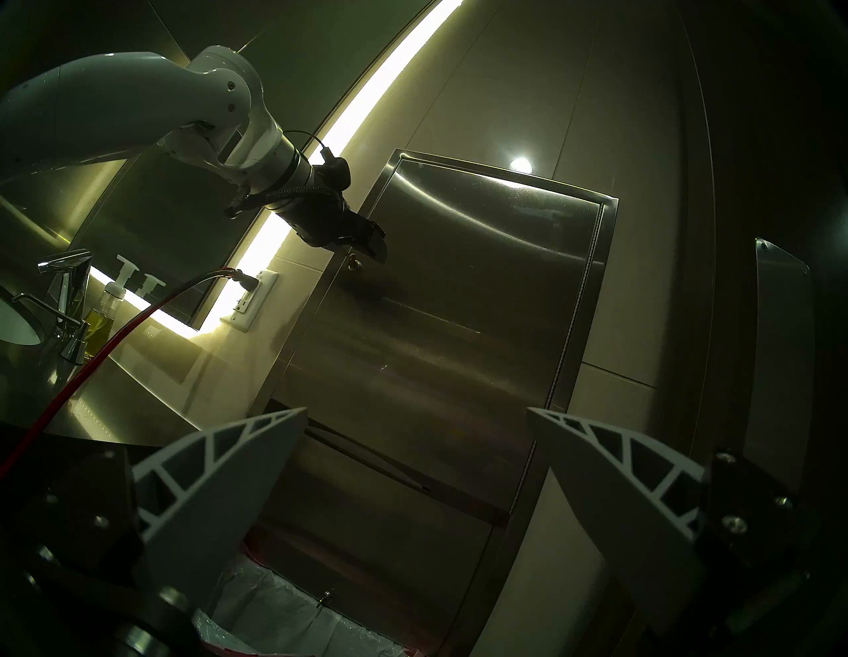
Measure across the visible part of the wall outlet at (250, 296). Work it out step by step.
True size ≈ 12.0 cm
Edge pixels: (233, 327), (266, 270)
Size in the image = √((266 − 233)² + (327 − 270)²) = 66 px
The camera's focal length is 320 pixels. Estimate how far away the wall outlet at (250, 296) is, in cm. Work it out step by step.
Depth = focal length × true size ÷ size in the image = 320 × 12.0 ÷ 66 = 58.2 cm
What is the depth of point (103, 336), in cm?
51.1
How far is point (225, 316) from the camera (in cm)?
56.6
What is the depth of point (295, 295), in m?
0.56
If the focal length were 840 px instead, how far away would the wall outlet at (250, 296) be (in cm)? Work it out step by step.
Depth = focal length × true size ÷ size in the image = 840 × 12.0 ÷ 66 = 152.7 cm
